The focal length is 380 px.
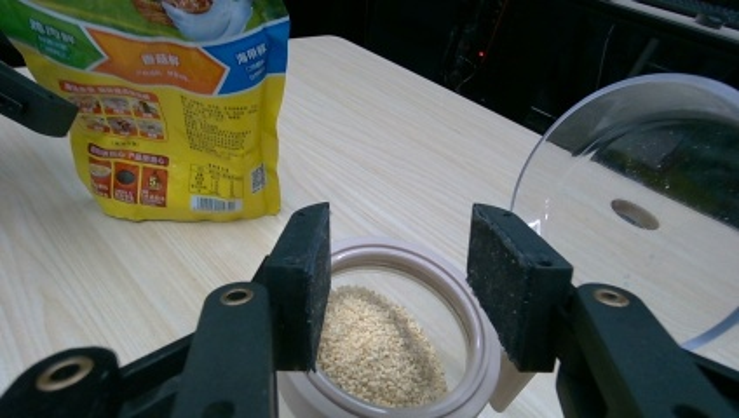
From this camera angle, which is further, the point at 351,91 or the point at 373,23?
the point at 373,23

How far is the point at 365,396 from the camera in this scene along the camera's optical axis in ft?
0.461

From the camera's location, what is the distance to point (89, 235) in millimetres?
247

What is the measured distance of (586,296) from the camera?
6.9 cm

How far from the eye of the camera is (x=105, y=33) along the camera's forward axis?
0.623 feet

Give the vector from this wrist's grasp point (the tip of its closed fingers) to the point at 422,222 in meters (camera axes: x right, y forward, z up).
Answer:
(0.038, 0.214, -0.002)

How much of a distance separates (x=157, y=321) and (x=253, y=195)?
3.94 inches

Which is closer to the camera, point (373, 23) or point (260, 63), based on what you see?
point (260, 63)

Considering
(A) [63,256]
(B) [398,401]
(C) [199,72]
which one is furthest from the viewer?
(A) [63,256]

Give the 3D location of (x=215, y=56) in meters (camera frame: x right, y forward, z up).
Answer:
(-0.081, 0.200, 0.082)

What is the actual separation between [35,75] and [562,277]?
273mm

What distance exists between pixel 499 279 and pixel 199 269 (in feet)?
0.695

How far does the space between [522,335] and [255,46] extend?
0.640 feet

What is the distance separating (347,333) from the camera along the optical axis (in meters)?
0.149

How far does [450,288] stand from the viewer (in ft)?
0.490

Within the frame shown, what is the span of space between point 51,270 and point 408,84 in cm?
48.1

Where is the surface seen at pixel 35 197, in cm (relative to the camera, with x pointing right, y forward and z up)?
(-23.2, 26.2, 0.9)

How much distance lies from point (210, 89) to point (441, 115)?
1.162 feet

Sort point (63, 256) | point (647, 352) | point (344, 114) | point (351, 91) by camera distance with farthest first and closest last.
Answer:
point (351, 91)
point (344, 114)
point (63, 256)
point (647, 352)

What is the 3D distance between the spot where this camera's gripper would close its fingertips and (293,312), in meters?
0.047

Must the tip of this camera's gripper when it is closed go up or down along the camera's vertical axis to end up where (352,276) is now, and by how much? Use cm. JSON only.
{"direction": "down", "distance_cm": 1.9}

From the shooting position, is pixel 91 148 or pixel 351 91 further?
pixel 351 91

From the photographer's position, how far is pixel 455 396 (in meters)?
0.115

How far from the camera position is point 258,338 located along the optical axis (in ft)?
0.188

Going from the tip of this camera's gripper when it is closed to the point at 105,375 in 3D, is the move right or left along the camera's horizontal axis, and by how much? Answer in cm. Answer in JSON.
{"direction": "left", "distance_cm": 4.6}

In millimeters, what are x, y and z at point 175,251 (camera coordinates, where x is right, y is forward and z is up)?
(-128, 251, -28)

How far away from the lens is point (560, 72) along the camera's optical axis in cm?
177.3
